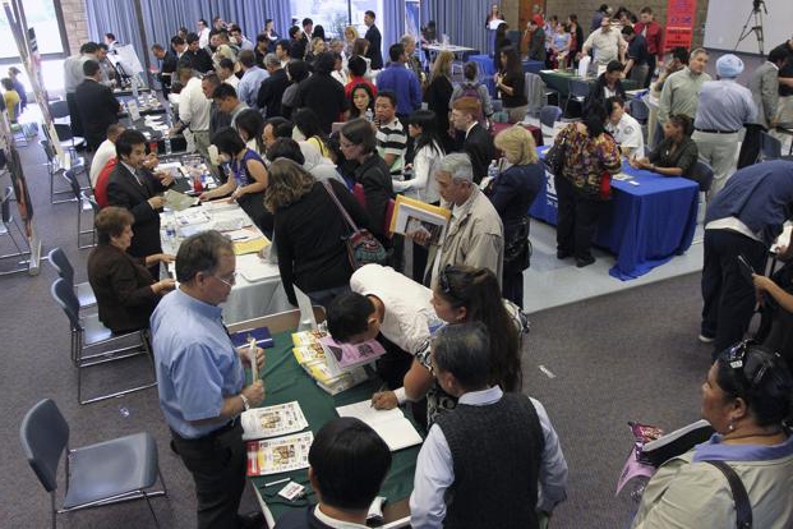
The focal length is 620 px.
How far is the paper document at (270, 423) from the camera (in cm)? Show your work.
Edge pixels: (242, 426), (304, 415)
True span ≈ 23.8 cm
Apparent span = √((304 - 242)² + (426 - 415)²) = 63 px
Depth = focal length × true span / apparent span = 620 × 23.8 / 63 = 234.2 cm
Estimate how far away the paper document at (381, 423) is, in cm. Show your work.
Edge pixels: (335, 408), (422, 441)
True span ≈ 33.6 cm
Apparent span = √((422 - 335)² + (441 - 408)²) = 93 px
Depth = focal length × true span / apparent span = 620 × 33.6 / 93 = 224.0 cm
